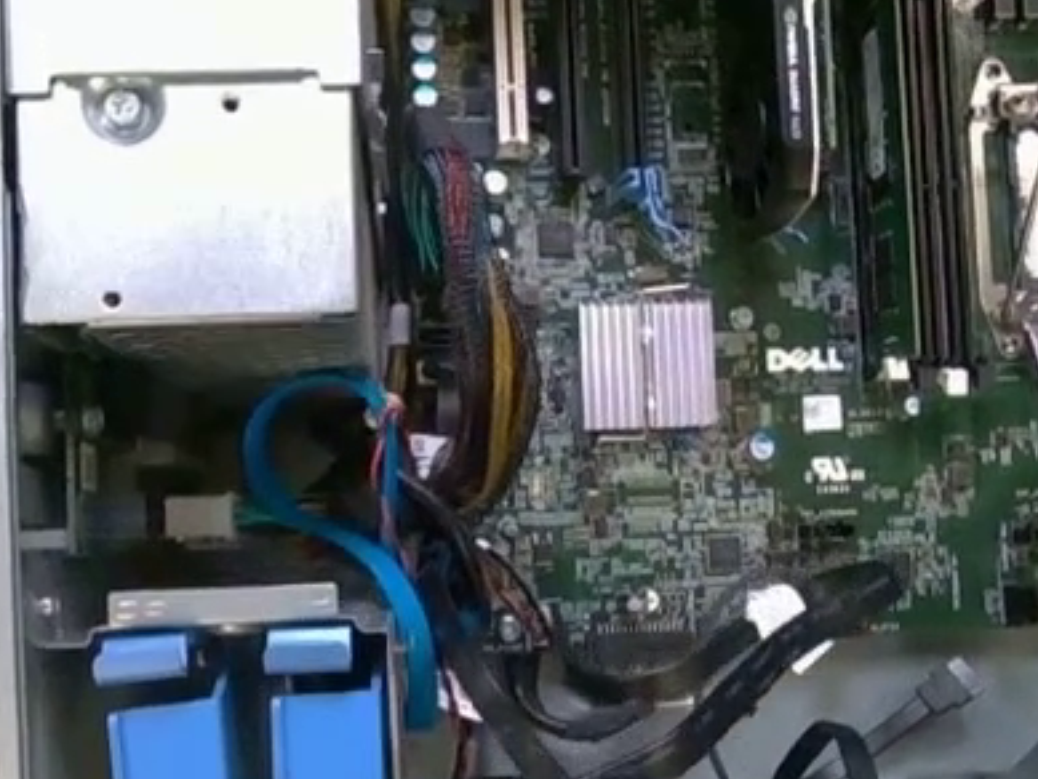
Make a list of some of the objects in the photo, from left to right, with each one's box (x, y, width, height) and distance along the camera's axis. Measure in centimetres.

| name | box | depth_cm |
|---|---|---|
| blue plastic latch | [91, 632, 101, 56] | 19.5 |
| blue plastic latch | [262, 624, 93, 54] | 19.8 |
| silver heat sink | [579, 296, 139, 136] | 33.7 |
| blue cable | [614, 165, 72, 88] | 33.4 |

